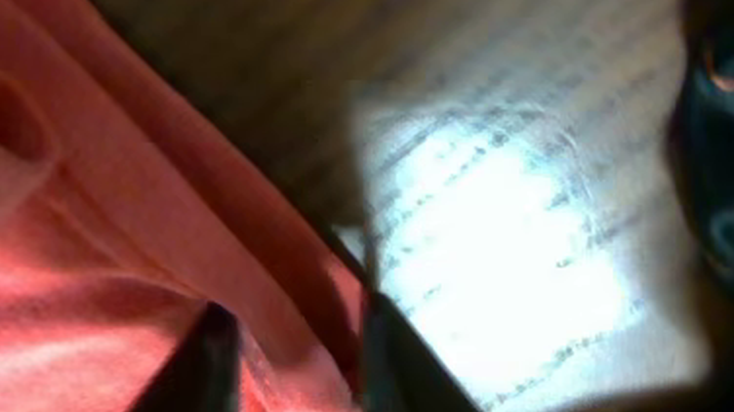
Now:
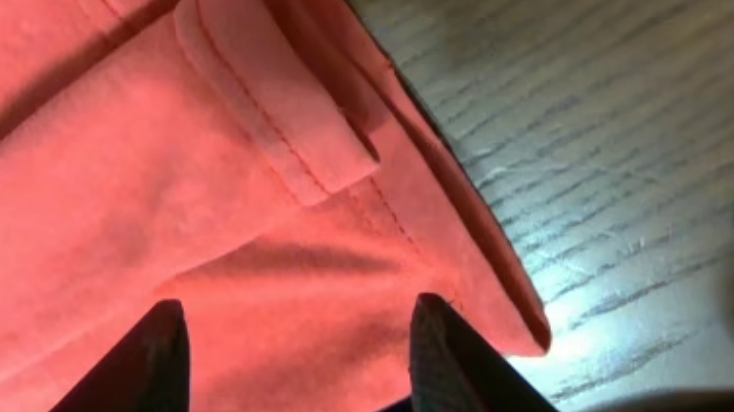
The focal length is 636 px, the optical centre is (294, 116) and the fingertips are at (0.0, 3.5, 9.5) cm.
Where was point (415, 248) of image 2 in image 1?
[170, 276]
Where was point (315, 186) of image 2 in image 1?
out of view
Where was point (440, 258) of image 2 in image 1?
[206, 288]
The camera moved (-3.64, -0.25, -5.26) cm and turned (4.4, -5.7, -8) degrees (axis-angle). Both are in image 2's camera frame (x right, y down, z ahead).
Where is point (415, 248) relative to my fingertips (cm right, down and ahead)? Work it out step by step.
Match in image 1: (170, 276)
Lens distortion: small
Without the rotation = (170, 276) rotated by (-4.4, 5.7, 8) degrees = (208, 311)
Shift in x = 208 - 415 = -207 px
Pixels from centre = 208 - 294 = -86 px
Depth = (focal length * move right - pixels from centre * move ahead) / shift = (636 * (-3.64) - (-86) * (-5.26)) / (-207) = (-2315.04 - 452.36) / (-207) = -2767.4 / (-207) = 13.4 cm
Right of the camera = (x - centre x) * depth / focal length = (415 - 294) * 13.4 / 636 = 2.5 cm
Down from the camera = (y - centre y) * depth / focal length = (248 - 116) * 13.4 / 636 = 2.8 cm
From the fingertips = (right, down, depth) - fingertips = (2.5, 2.8, 13.4) - (0.0, 3.5, 9.5) = (2.5, -0.7, 3.9) cm
Would closing now pinch that exact spot? no
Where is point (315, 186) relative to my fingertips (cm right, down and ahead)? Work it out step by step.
Match in image 1: out of view, so can't triangulate
Depth by eye ≈ 12.4 cm
Right of the camera = (x - centre x) * depth / focal length = (315 - 294) * 12.4 / 636 = 0.4 cm
Down from the camera = (y - centre y) * depth / focal length = (186 - 116) * 12.4 / 636 = 1.4 cm
From the fingertips = (right, down, depth) - fingertips = (0.4, 1.4, 12.4) - (0.0, 3.5, 9.5) = (0.4, -2.1, 2.9) cm
Would closing now pinch that exact spot? no
